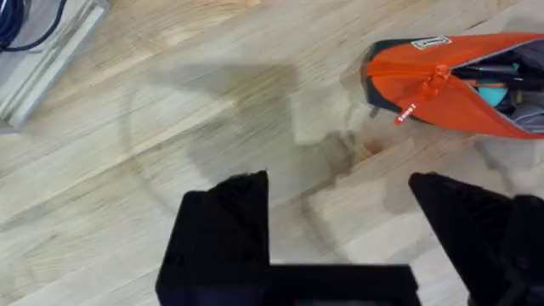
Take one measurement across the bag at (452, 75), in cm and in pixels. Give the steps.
Real span ≈ 10.1 cm
Edge pixels: (452, 36), (452, 128)
Apparent span = 128 − 36 = 92 px
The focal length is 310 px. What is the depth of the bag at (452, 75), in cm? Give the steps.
Distance from the camera = focal length × real span / apparent span = 310 × 10.1 / 92 = 34.0 cm
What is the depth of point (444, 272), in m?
0.43
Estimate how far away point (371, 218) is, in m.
0.41
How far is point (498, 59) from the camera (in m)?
0.36
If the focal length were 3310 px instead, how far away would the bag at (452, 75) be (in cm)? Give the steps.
Distance from the camera = focal length × real span / apparent span = 3310 × 10.1 / 92 = 363.4 cm
